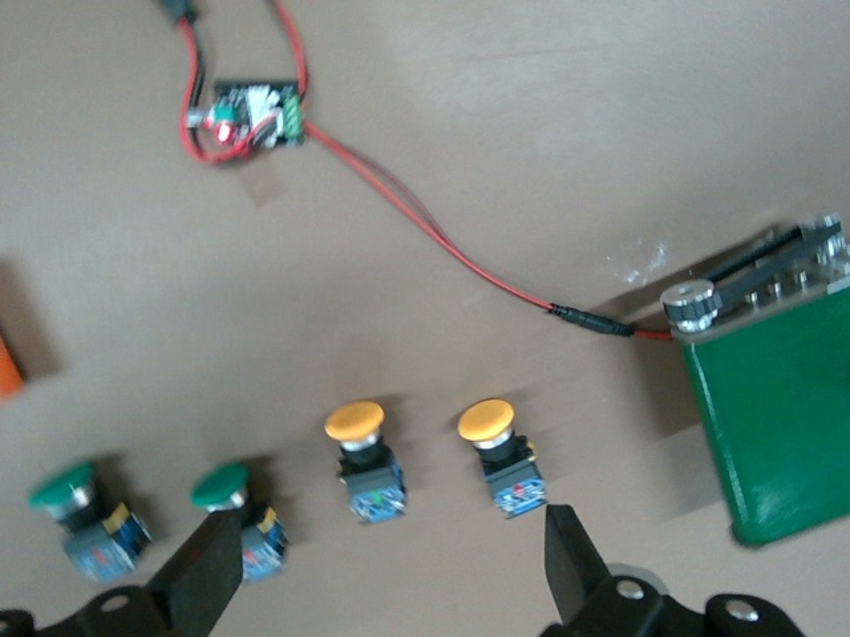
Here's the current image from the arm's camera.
[INFO] the small circuit board located at column 254, row 117 left or right of hand: left
[INFO] the long dark-green conveyor belt located at column 785, row 397 L-R distance from jaws: 216 mm to the right
[INFO] sensor-to-long dark-green conveyor belt located at column 785, row 397 distance: 295 mm
[INFO] hand-cam up/down offset from the gripper axis to the long dark-green conveyor belt located at column 785, row 397: 8 mm up
[INFO] Image-frame vertical shift to point the jaws at the small circuit board located at column 254, row 117: up
[INFO] fingers to the small circuit board located at column 254, row 117 forward along the approach axis: 144 mm
